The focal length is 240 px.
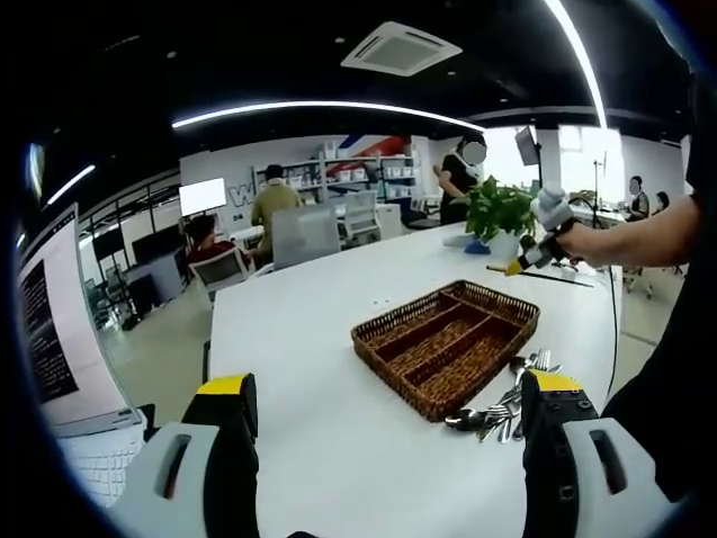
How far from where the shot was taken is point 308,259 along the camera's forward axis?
1.57 metres

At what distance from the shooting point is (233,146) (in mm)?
4687

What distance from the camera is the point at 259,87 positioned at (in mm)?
2847

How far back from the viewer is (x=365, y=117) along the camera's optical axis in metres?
5.44

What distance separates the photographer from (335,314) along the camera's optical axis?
633 mm

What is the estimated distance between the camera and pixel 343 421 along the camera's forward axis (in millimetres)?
308

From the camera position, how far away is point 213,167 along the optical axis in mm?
4594

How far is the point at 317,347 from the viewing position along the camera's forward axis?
0.50 meters

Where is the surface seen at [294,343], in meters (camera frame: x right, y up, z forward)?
(-0.153, -0.174, 0.522)

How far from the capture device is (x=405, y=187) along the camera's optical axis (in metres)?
6.33

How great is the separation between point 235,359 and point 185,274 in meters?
4.41

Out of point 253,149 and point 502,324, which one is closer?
point 502,324

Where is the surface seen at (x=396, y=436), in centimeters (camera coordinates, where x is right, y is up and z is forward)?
(4.9, -23.7, 27.1)

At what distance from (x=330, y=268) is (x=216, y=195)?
2.72 metres

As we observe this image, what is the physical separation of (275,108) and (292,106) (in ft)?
2.17

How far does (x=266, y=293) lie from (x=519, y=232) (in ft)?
3.25

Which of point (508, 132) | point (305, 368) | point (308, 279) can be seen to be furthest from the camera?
point (508, 132)

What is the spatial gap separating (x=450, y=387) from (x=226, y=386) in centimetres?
35.7

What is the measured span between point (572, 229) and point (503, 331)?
0.838 ft

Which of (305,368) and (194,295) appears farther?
(194,295)

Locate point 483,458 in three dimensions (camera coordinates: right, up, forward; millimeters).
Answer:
(156, -248, 200)

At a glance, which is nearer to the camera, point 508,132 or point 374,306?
point 374,306

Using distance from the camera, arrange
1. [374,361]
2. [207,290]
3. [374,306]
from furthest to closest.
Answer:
[207,290]
[374,306]
[374,361]
